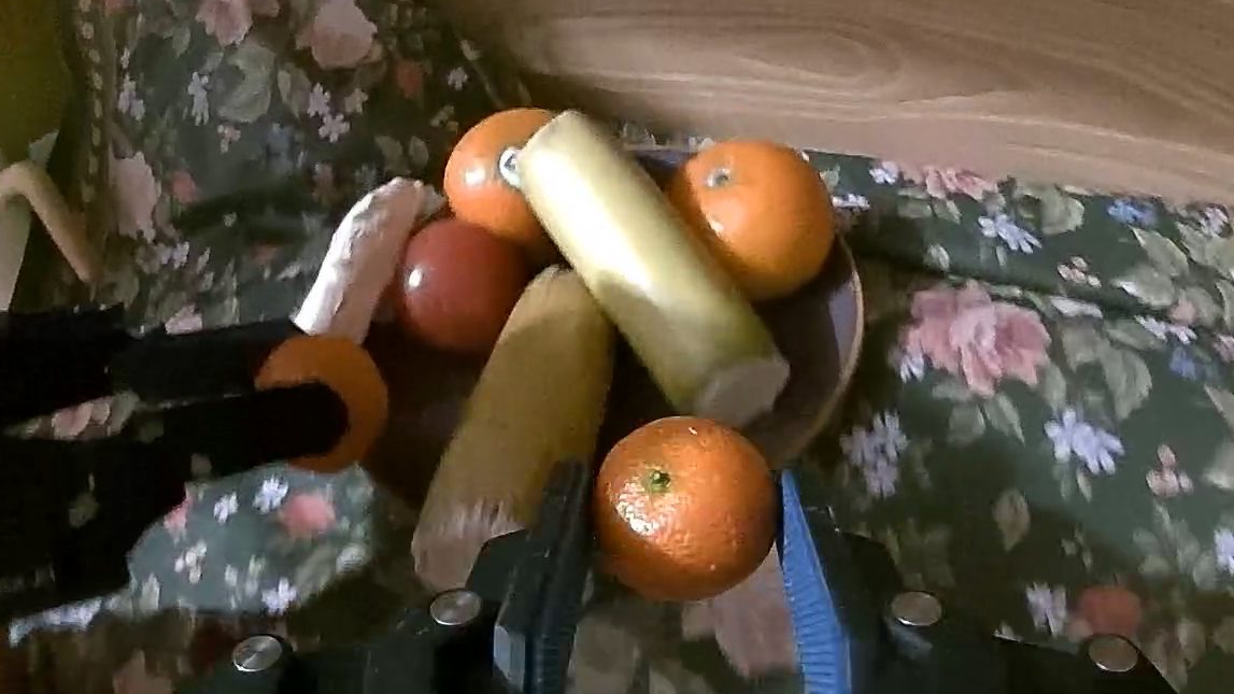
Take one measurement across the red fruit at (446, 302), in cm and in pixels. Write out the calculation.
Real span ≈ 4.4 cm
Endpoints: (427, 343), (483, 229)
Span in pixels = √((483 - 427)² + (343 - 229)²) = 127 px
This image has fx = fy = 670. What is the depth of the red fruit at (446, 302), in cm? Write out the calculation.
Depth = focal length × real span / span in pixels = 670 × 4.4 / 127 = 23.2 cm
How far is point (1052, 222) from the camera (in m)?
0.27
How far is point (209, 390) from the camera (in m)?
0.15
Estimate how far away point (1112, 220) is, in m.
0.26
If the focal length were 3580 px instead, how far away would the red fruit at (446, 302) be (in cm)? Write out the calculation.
Depth = focal length × real span / span in pixels = 3580 × 4.4 / 127 = 124.0 cm
